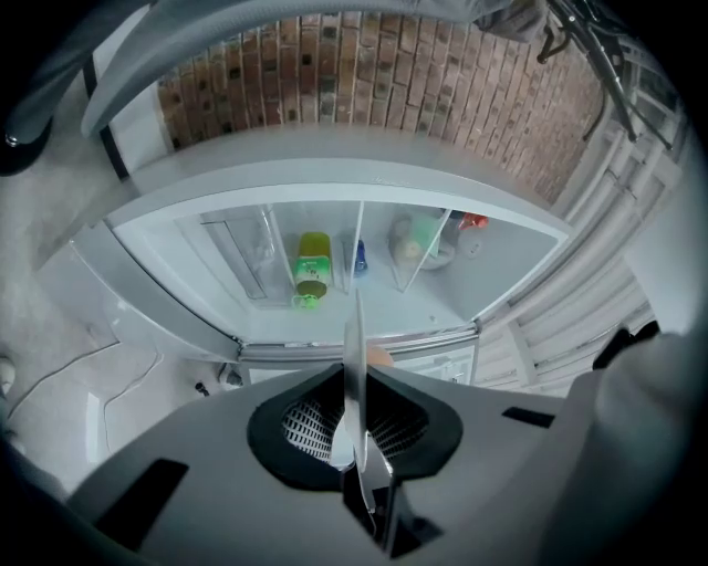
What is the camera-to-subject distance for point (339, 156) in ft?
0.38

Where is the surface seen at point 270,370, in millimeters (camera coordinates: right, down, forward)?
(-232, 251, 418)

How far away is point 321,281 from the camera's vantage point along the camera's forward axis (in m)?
0.48

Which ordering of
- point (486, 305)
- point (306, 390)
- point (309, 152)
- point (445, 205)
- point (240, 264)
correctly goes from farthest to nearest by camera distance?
point (486, 305)
point (240, 264)
point (445, 205)
point (309, 152)
point (306, 390)

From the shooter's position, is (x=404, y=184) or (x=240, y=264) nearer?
(x=404, y=184)

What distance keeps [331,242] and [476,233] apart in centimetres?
55.2

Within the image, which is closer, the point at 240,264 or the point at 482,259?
the point at 240,264

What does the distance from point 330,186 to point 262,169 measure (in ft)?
0.19

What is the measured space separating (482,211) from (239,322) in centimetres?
56.6

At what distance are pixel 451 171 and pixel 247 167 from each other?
0.18 meters

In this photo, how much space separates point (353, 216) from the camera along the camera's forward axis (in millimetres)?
637

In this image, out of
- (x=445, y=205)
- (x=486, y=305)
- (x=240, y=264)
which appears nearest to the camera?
(x=445, y=205)

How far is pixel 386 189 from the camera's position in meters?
0.14

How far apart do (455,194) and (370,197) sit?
0.299ft

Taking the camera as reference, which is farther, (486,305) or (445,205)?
(486,305)

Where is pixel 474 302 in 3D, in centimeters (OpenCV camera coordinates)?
(42.3, 6.7, 50.5)

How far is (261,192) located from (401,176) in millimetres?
123

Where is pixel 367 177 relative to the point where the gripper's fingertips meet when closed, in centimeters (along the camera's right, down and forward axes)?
(0.5, -14.4, 1.9)

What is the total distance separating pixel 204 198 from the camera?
0.11 meters

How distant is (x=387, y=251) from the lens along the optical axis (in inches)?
28.09

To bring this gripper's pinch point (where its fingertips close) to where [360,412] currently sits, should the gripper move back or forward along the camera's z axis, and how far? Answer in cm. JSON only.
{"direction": "back", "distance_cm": 2.9}

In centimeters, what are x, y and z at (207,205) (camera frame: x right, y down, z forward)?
(-13.6, -7.4, 12.0)

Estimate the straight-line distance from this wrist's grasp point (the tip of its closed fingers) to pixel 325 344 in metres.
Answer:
0.40

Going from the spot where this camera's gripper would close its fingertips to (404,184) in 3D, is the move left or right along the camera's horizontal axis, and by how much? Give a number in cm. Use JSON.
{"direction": "right", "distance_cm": 4.0}

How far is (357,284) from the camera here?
603 millimetres

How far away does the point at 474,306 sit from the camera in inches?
19.86

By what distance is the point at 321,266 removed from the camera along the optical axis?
0.50m
